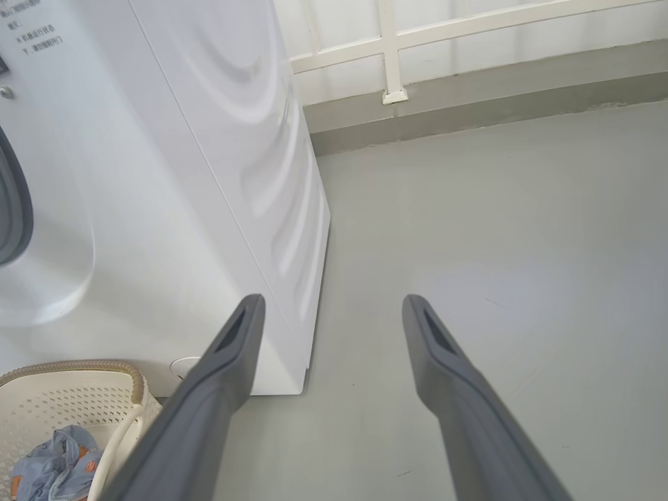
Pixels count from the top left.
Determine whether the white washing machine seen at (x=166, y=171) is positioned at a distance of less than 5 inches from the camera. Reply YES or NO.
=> NO.
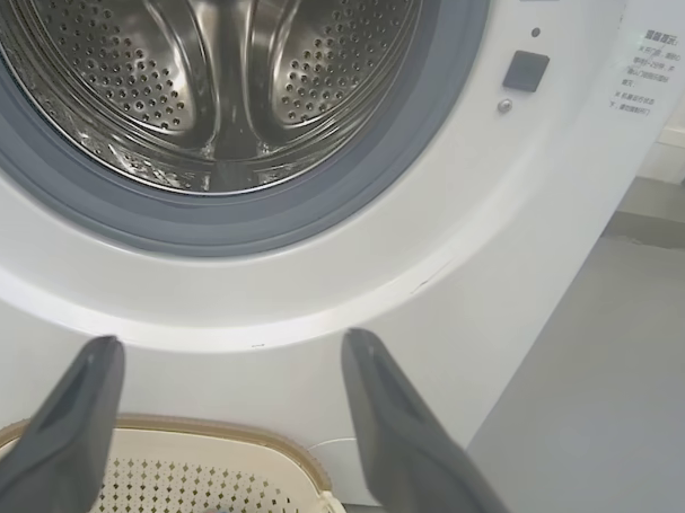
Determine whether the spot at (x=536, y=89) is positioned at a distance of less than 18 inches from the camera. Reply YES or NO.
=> YES.
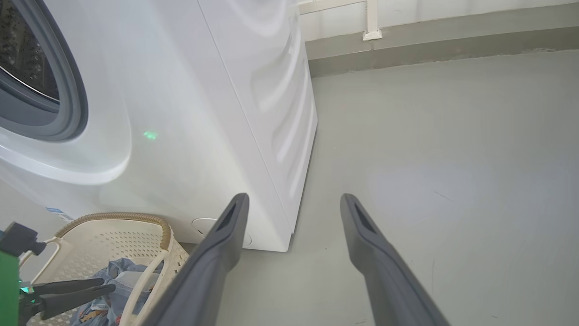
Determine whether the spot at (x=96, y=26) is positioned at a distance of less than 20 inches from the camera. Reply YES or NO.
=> YES.
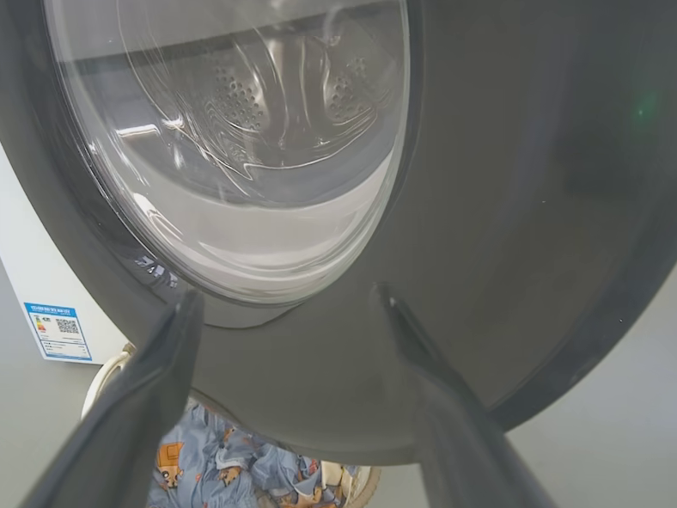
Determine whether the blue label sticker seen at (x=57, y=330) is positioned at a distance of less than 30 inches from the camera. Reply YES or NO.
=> YES.
